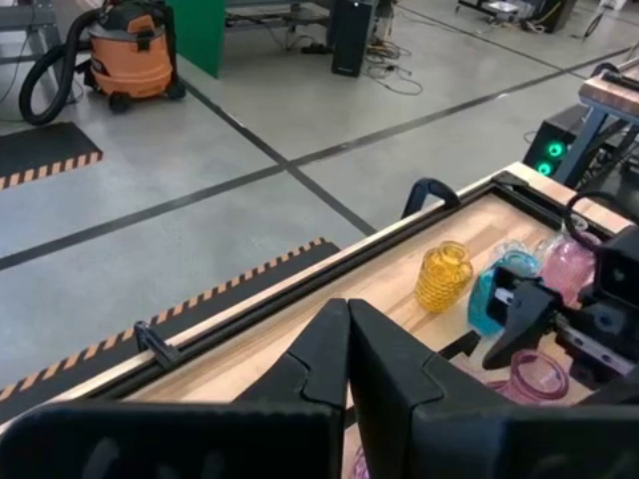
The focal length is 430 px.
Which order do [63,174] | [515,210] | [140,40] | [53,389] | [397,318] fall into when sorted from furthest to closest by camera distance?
1. [140,40]
2. [63,174]
3. [53,389]
4. [515,210]
5. [397,318]

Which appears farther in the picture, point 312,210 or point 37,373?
point 312,210

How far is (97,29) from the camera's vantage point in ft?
8.416

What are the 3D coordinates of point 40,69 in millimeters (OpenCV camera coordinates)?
(-1639, -996, 2481)

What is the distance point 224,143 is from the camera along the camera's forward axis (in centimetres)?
262.8

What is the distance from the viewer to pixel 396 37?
4.757 metres

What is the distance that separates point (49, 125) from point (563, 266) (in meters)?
2.784

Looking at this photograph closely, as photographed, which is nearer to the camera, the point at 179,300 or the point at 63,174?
the point at 179,300

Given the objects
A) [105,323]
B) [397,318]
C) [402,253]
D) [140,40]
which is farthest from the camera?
[140,40]

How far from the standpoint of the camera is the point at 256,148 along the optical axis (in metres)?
2.641

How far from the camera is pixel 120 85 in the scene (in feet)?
8.872

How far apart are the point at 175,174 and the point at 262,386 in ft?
7.867

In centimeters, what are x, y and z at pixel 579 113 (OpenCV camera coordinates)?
(139.2, -67.3, 232.0)

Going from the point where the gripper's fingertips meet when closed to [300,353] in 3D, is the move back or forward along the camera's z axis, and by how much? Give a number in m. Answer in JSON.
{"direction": "back", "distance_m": 0.036}

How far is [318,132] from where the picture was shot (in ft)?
9.540

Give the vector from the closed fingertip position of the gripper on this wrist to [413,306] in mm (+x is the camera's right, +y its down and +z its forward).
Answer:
(134, 82, 547)

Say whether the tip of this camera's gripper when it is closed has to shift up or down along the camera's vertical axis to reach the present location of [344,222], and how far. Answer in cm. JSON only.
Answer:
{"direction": "up", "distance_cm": 10.4}

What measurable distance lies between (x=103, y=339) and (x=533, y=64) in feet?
16.571

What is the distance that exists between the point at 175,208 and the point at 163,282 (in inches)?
19.48

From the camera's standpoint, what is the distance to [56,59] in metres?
2.492

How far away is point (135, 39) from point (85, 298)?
1.729 metres

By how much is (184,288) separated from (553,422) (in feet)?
5.891

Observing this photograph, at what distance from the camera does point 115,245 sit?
1.856m

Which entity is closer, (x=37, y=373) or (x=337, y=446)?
(x=337, y=446)

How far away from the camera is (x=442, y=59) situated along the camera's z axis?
4438 mm

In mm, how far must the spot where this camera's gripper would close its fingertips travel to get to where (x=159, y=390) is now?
467

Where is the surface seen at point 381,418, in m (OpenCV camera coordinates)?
(0.011, 0.031, 0.073)
